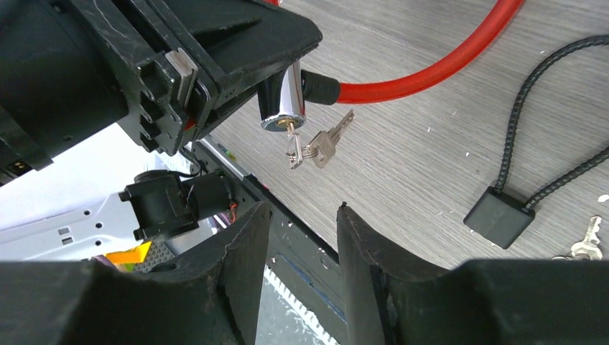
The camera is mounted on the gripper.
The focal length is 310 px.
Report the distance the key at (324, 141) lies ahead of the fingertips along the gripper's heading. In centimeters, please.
3.7
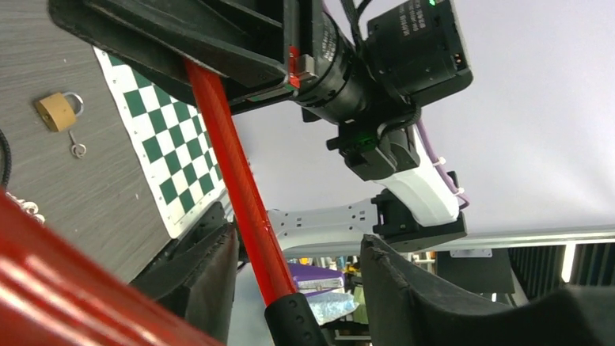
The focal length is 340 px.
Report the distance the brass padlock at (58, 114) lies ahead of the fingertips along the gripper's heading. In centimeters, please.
23.0
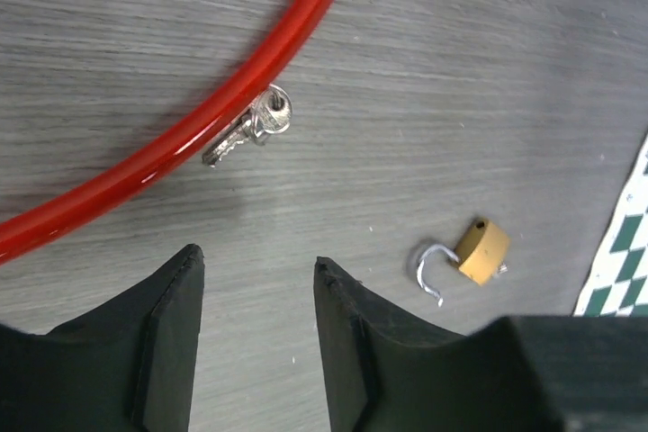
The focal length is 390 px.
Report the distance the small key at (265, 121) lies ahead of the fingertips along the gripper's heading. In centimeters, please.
5.2
